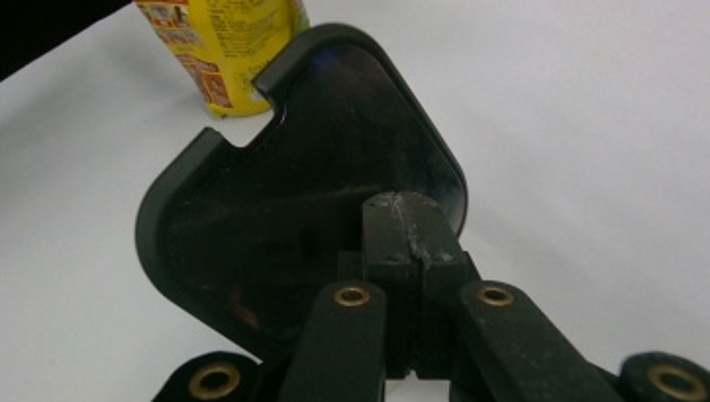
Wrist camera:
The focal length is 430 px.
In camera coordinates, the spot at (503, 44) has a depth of 11.4 inches.
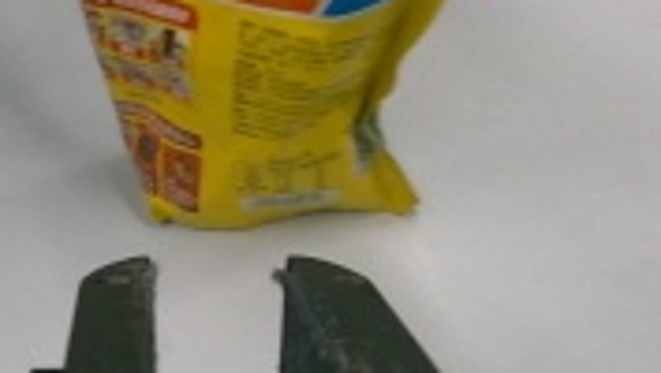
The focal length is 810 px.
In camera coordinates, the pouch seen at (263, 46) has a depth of 9.4 inches.
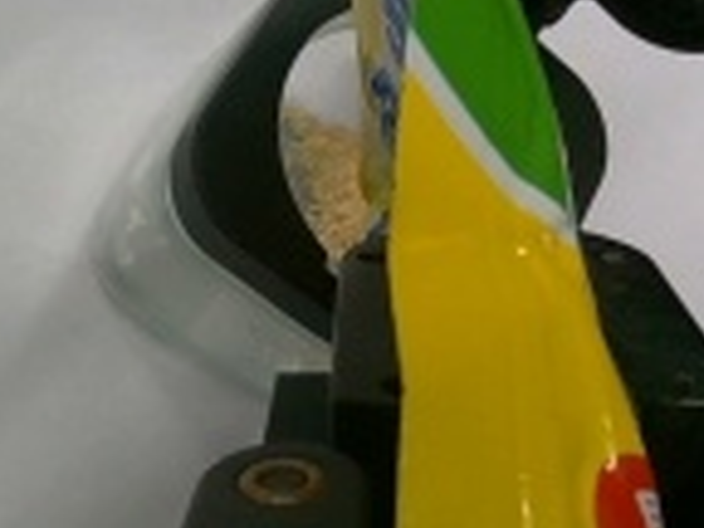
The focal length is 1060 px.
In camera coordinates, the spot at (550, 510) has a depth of 2.9 inches.
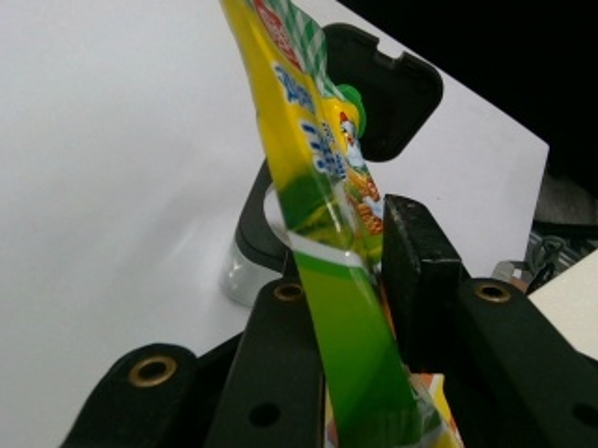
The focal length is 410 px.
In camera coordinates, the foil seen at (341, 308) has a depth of 2.6 inches.
